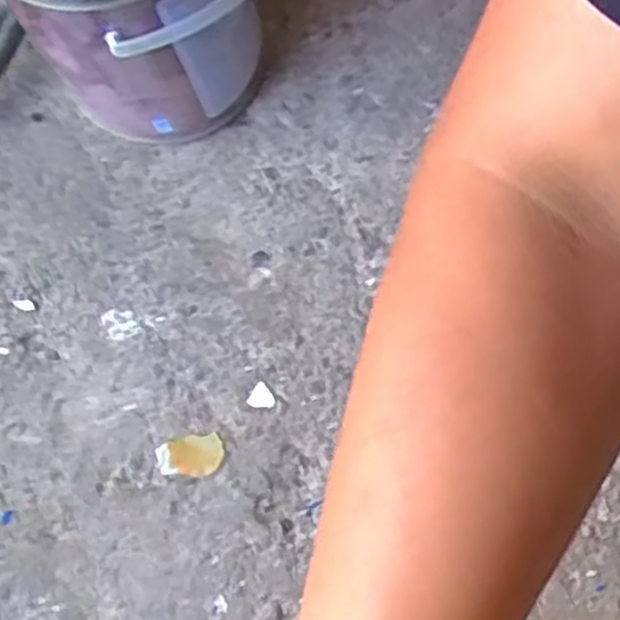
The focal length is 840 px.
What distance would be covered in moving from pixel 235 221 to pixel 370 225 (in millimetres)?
104

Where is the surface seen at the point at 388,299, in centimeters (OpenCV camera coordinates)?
(2.4, -0.3, 24.9)

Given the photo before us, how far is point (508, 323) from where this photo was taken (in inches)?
9.05

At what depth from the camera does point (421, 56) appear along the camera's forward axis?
2.319 feet

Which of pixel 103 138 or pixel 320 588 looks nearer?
pixel 320 588

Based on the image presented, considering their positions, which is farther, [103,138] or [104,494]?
[103,138]

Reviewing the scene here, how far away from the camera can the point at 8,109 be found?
0.731 m

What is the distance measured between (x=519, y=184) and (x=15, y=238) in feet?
1.768

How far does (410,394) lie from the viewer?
0.235 meters

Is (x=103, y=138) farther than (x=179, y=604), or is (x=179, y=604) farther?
(x=103, y=138)

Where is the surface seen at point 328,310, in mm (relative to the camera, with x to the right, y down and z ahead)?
(16, 2, 646)

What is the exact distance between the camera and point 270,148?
0.690 m

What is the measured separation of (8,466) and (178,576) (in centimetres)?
15.0

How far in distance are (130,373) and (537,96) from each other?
18.87 inches

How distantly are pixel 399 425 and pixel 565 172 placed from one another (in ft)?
0.273

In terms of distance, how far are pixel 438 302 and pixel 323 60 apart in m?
0.521

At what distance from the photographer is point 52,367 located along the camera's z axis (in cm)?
66.2

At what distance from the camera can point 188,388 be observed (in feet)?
2.096

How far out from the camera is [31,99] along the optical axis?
73.0 centimetres

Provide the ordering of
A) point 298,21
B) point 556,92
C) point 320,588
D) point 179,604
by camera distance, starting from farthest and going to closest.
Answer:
point 298,21
point 179,604
point 320,588
point 556,92

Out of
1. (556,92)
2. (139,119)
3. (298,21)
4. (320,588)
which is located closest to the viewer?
(556,92)

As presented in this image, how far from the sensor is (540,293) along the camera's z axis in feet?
0.754

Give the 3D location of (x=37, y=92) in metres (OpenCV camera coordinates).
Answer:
(-0.211, -0.169, 0.732)
